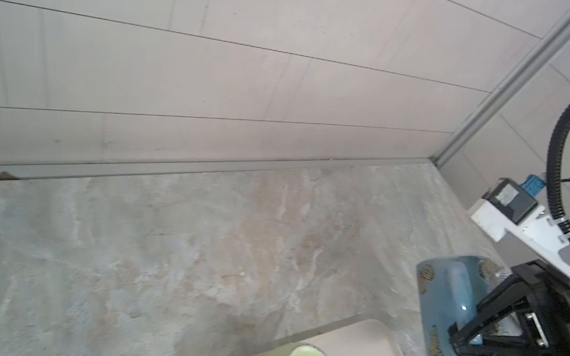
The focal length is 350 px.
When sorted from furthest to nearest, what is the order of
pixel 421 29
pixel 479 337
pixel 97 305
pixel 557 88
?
1. pixel 557 88
2. pixel 421 29
3. pixel 97 305
4. pixel 479 337

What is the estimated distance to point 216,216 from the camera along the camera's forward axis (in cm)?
51.6

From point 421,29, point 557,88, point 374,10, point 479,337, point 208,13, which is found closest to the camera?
point 479,337

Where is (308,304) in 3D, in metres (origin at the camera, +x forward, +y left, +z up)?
(0.490, -0.033, -0.167)

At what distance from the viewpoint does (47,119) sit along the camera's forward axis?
1.436 feet

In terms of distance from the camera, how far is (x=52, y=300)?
0.372m

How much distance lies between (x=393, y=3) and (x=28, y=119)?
50.4cm

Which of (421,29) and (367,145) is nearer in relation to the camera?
(421,29)

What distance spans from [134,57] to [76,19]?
0.068 metres

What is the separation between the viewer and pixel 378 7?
0.499m

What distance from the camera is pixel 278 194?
594 millimetres

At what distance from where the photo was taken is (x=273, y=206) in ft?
1.880

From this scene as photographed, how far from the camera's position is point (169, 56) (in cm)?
43.6

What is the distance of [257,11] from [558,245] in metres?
0.392

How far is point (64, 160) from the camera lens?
0.492m

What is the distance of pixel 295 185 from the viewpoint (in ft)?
2.050

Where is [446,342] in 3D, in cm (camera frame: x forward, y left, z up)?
(33.3, -15.7, -14.9)

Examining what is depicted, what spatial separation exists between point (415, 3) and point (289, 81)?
0.218 m

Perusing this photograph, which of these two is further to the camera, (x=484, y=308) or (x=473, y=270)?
(x=473, y=270)

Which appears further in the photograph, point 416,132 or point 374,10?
point 416,132

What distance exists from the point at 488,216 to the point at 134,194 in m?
0.428

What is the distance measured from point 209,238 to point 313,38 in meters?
0.305

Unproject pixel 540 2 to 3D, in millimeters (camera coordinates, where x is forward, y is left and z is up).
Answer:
(621, -467, 299)
